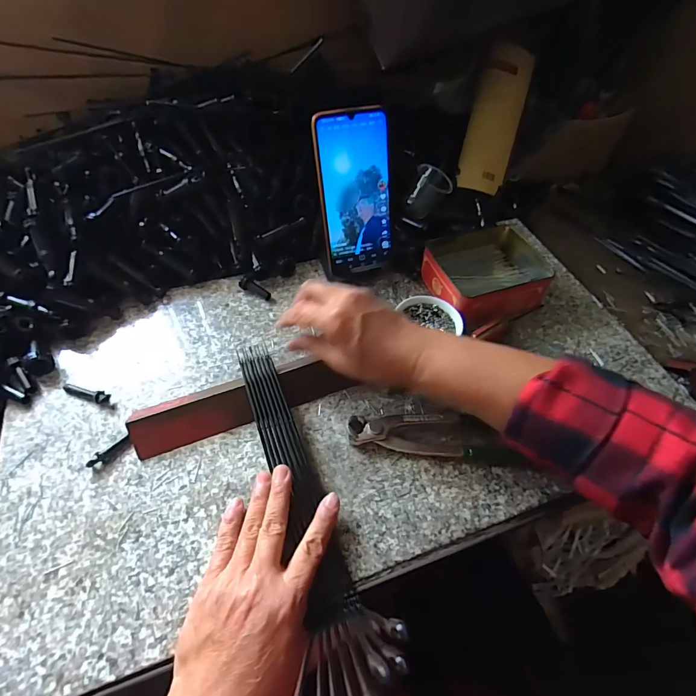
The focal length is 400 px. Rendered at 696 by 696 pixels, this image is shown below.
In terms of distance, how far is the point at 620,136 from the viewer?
0.66 metres

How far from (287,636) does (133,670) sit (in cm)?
10.8

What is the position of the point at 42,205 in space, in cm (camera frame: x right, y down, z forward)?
(-33.1, -15.4, 43.0)

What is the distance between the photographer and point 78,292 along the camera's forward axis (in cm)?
41.3

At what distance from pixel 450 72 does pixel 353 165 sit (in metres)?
0.27

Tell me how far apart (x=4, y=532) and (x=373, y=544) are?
286 mm

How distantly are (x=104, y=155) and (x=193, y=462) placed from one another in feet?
1.17

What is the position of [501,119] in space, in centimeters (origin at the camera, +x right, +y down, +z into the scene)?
(23.0, -34.2, 59.6)

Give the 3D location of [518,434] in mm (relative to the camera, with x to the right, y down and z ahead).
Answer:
(125, 64, 293)

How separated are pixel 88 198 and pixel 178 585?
1.304 ft

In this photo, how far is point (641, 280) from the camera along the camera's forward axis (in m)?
0.55

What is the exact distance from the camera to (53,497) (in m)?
0.33

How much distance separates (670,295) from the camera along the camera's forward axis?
0.53 m

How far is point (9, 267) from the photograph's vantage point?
404mm

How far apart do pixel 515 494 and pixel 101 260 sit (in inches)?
18.56

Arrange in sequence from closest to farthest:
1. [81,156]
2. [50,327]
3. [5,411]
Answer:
[5,411] → [50,327] → [81,156]

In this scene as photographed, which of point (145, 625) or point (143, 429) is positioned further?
point (143, 429)

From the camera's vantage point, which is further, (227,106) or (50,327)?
(227,106)

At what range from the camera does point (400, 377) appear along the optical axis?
0.32m

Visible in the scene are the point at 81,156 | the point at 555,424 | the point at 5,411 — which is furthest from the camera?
the point at 81,156

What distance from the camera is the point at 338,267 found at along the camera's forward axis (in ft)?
1.52

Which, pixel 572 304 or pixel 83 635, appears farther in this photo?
pixel 572 304

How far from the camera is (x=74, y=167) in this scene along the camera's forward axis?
0.46m
